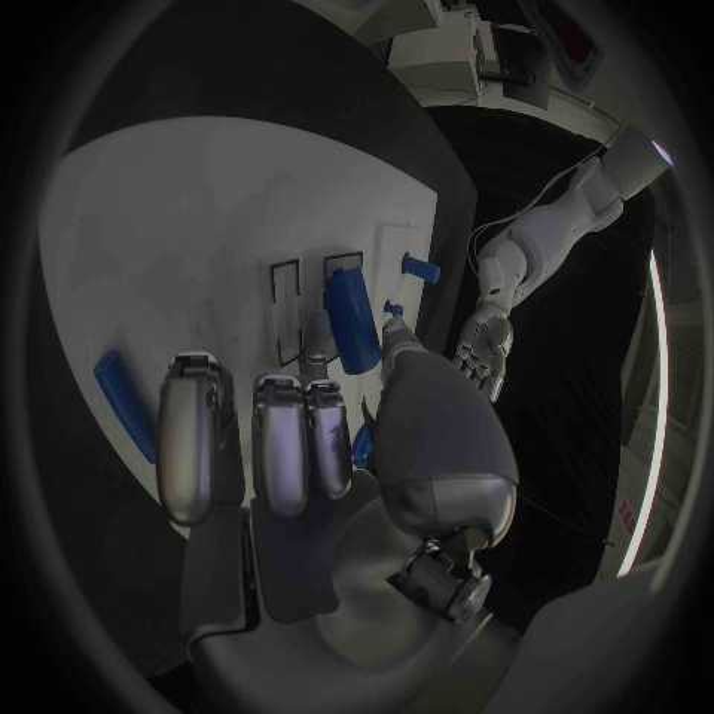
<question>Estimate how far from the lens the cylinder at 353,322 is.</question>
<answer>131 millimetres</answer>
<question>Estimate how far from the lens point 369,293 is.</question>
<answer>202 millimetres</answer>
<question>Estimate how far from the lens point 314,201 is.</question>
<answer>119 millimetres</answer>
